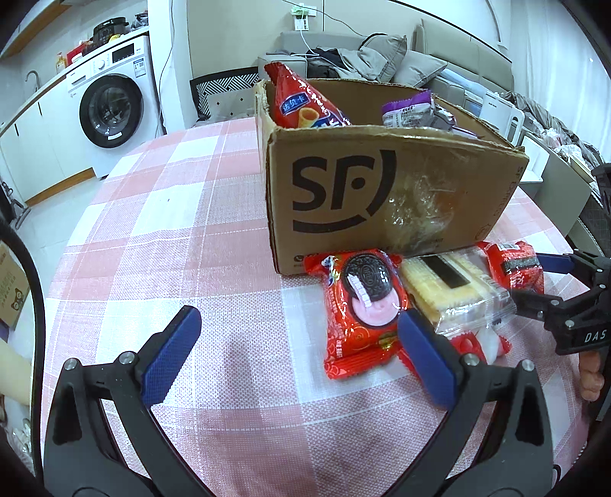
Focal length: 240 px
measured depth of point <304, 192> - 114 millimeters
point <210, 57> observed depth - 1373 millimeters
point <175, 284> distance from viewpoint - 161 millimeters
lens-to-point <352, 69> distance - 1147 millimeters
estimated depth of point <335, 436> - 93 millimeters
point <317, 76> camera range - 1017 millimeters
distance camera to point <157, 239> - 194 millimeters
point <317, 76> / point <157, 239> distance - 1208 millimeters
